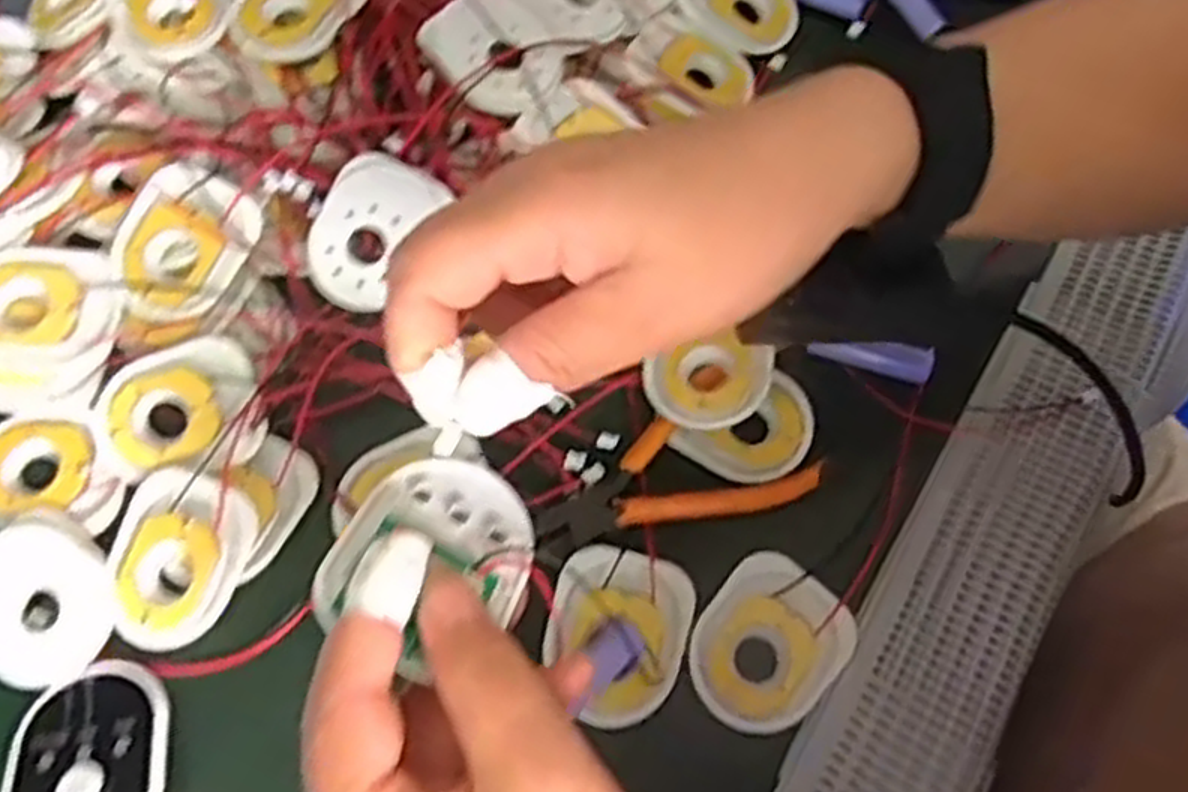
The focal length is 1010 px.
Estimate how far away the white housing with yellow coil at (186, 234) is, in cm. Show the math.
Opposite edges: (218, 175), (138, 320)
Actual span ~ 6.4 cm
Apparent span = sqrt((218 - 138)**2 + (320 - 175)**2) = 166 px
Depth = focal length * actual span / apparent span = 1010 * 6.4 / 166 = 38.9 cm
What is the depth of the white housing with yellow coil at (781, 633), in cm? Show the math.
Opposite edges: (820, 581), (714, 717)
Actual span ~ 6.1 cm
Apparent span = sqrt((820 - 714)**2 + (717 - 581)**2) = 172 px
Depth = focal length * actual span / apparent span = 1010 * 6.1 / 172 = 35.8 cm
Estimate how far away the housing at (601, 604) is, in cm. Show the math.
Opposite edges: (614, 546), (614, 731)
Actual span ~ 6.5 cm
Apparent span = 731 - 546 = 185 px
Depth = focal length * actual span / apparent span = 1010 * 6.5 / 185 = 35.5 cm
